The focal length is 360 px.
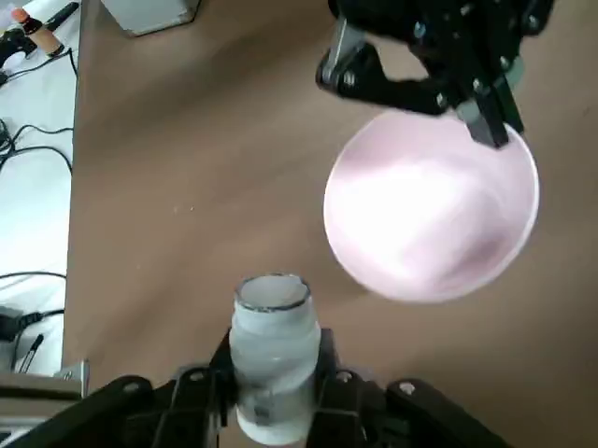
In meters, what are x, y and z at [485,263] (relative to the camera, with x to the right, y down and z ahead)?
(0.115, 0.021, 0.224)

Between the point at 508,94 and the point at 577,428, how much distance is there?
245 mm

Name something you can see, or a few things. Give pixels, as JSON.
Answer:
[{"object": "box", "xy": [149, 11]}]

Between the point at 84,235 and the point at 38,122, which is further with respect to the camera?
the point at 38,122

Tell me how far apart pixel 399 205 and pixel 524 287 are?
14.0cm

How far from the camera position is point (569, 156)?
35.2 centimetres

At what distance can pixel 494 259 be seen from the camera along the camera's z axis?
0.708ft

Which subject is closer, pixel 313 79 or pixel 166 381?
pixel 166 381

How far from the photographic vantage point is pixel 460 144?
0.25 metres

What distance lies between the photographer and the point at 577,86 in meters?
0.38

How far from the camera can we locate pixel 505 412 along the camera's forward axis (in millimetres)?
275

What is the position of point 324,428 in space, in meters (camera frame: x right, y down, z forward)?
(0.005, 0.043, 0.078)

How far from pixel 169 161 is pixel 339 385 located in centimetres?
49.5

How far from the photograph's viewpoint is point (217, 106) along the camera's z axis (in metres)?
0.56

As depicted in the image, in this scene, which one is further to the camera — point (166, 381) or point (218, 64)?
point (218, 64)

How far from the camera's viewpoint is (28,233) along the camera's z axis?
1.833 ft

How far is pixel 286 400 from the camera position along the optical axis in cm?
12.0

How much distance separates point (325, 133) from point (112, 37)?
61.7 centimetres
